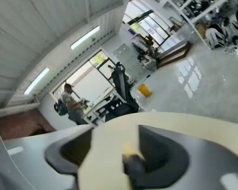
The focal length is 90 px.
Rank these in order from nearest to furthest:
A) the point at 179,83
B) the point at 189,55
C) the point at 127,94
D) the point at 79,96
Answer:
the point at 127,94 → the point at 179,83 → the point at 189,55 → the point at 79,96

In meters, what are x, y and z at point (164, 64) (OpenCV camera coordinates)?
(1.581, -1.024, 2.638)

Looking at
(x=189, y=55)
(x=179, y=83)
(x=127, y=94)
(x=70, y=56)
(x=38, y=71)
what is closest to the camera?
(x=127, y=94)

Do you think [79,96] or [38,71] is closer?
[38,71]

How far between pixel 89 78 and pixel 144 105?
120.89 inches

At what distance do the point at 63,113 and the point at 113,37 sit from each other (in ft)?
13.856

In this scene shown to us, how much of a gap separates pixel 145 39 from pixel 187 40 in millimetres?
2507

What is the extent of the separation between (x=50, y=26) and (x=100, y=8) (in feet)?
5.597

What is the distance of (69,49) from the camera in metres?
2.682

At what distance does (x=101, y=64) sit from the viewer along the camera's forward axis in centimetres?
409.1

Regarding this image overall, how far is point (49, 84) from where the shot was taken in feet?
11.284

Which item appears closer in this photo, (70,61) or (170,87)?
(170,87)

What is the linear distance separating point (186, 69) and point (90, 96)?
12.673 ft

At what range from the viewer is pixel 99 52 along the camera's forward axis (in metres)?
3.958

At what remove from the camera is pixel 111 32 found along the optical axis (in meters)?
3.850

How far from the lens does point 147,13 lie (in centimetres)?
452.3

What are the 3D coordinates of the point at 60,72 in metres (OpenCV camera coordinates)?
(-2.865, -1.039, 3.547)

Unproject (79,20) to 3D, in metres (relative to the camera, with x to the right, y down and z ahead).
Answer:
(-1.153, -2.162, 1.773)

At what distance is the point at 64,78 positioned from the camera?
3.690 meters

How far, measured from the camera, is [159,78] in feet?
7.606

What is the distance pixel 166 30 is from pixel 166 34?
0.442m

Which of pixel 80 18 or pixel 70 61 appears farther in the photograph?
pixel 70 61

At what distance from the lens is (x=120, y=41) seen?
13.022 ft
